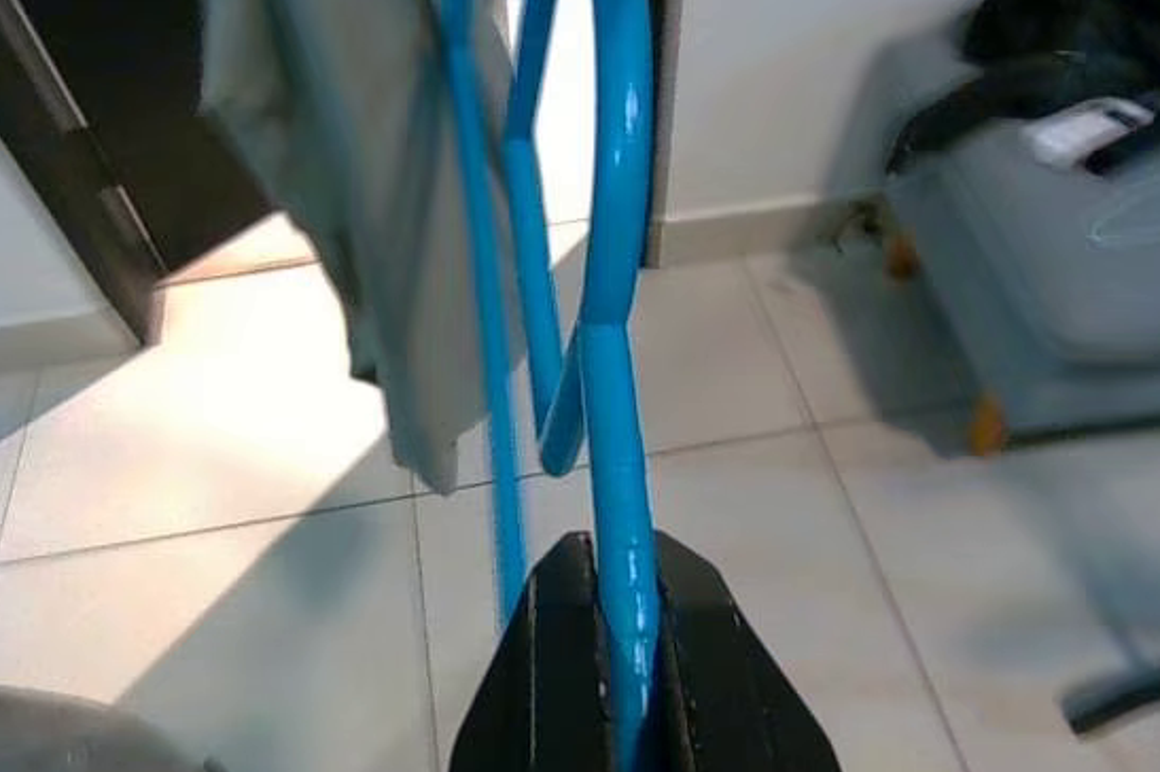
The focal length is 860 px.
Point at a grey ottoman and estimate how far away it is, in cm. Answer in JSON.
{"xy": [1074, 281], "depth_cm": 81.2}
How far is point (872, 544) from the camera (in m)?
1.003
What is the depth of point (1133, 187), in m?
0.844
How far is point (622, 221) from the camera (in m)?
0.090
